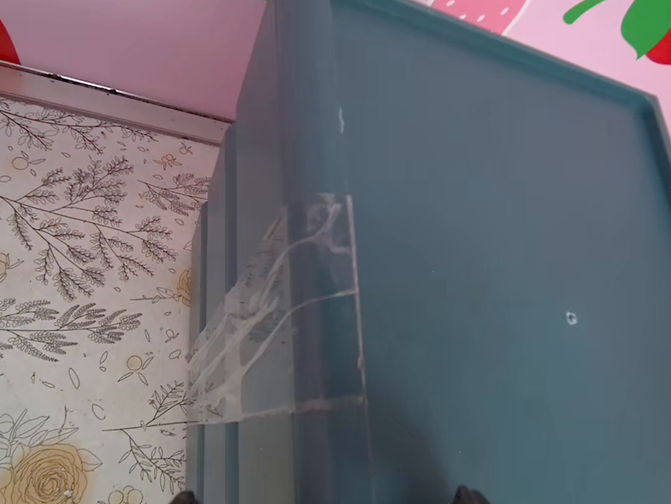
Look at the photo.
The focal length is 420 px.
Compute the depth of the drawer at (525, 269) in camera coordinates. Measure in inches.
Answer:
5.4 inches
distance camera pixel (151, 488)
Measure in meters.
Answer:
0.249 meters
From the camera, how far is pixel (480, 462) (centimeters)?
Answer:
10.7 centimeters
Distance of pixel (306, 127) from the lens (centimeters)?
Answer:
11.3 centimeters
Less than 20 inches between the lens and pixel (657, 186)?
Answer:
yes
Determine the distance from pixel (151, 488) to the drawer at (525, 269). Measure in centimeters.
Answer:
24.5 centimeters
